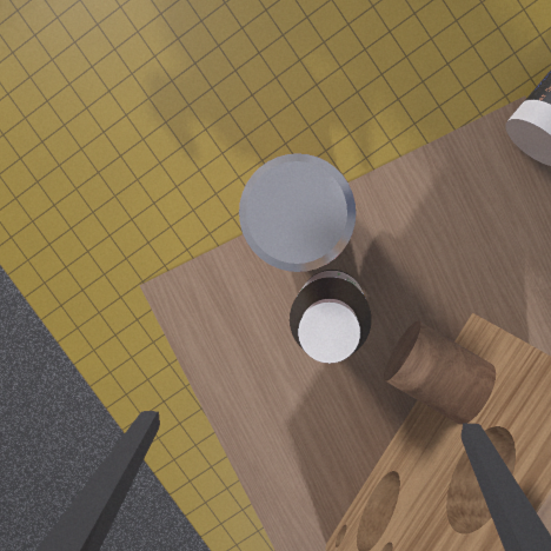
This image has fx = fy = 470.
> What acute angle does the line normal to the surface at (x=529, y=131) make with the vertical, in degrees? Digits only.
90
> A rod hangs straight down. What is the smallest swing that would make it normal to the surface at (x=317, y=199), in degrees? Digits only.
0
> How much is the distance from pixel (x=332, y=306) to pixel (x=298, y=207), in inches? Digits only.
2.0
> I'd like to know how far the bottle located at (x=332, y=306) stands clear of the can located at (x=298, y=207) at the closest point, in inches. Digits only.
0.4
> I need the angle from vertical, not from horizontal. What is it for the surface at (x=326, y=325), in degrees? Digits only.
90
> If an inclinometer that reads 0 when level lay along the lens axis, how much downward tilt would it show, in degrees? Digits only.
81
